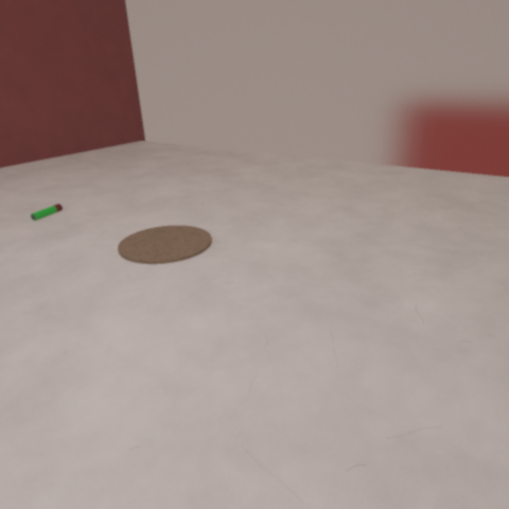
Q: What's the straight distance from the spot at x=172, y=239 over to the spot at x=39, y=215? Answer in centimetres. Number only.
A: 21
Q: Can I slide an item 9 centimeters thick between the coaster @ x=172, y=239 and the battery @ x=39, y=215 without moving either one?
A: yep
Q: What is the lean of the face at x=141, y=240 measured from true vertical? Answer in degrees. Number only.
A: 90
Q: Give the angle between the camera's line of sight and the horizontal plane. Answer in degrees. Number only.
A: 25
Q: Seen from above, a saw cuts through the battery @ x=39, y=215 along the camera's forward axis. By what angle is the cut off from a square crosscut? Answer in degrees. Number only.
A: 69
